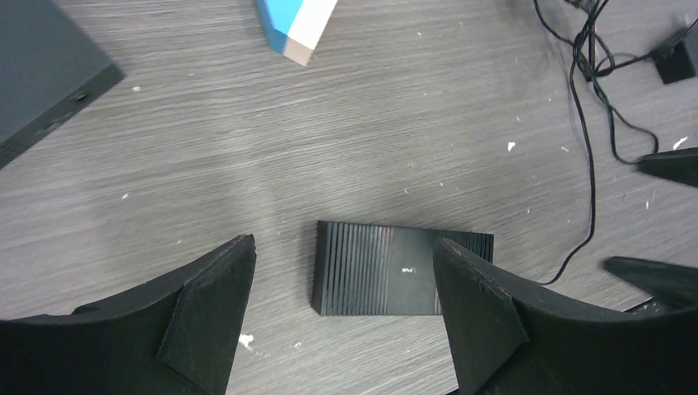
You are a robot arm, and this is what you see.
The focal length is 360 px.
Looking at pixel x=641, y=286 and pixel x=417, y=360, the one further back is pixel x=417, y=360.
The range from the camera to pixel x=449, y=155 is 0.307 m.
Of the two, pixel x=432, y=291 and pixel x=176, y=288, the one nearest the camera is pixel x=176, y=288.
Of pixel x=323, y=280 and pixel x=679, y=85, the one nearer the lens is pixel x=323, y=280.
